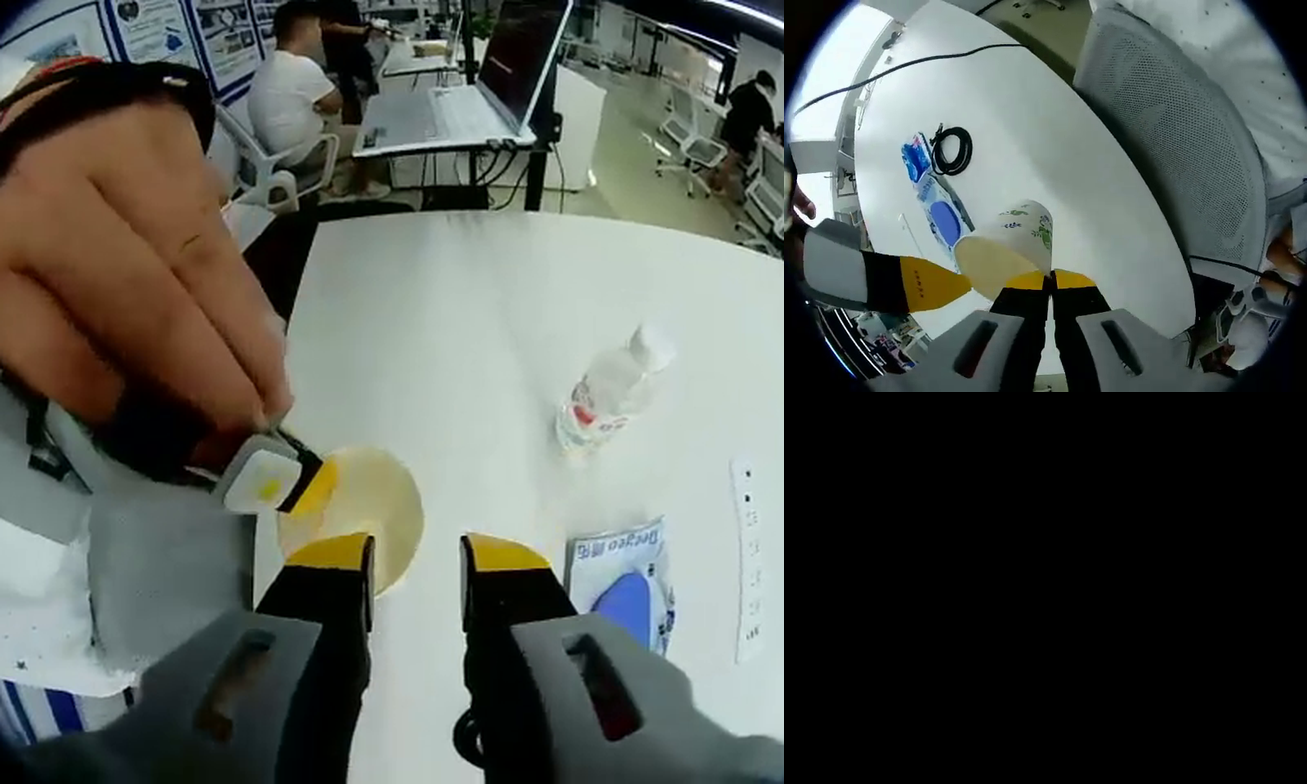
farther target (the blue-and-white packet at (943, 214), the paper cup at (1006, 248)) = blue-and-white packet
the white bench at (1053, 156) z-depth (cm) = 27.6
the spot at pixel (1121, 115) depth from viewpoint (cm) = 22.9
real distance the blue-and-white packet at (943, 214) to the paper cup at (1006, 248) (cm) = 31.7
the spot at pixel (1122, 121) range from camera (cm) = 23.8
